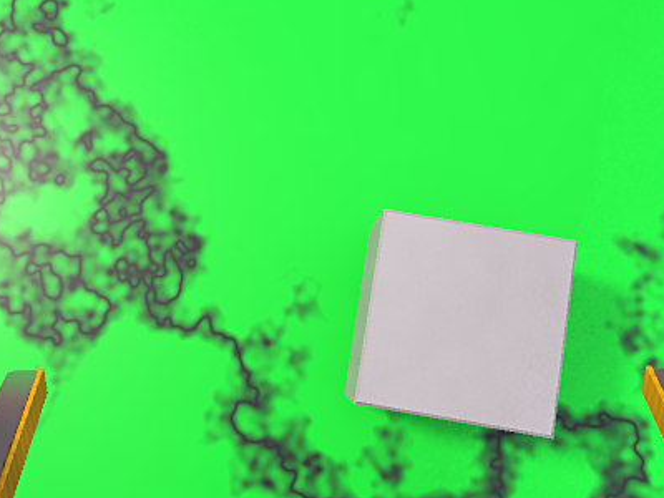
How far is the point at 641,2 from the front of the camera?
1.112 feet

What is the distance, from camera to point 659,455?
324mm

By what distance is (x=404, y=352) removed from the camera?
10.67 inches

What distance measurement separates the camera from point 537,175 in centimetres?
33.2

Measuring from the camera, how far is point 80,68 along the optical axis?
330 mm
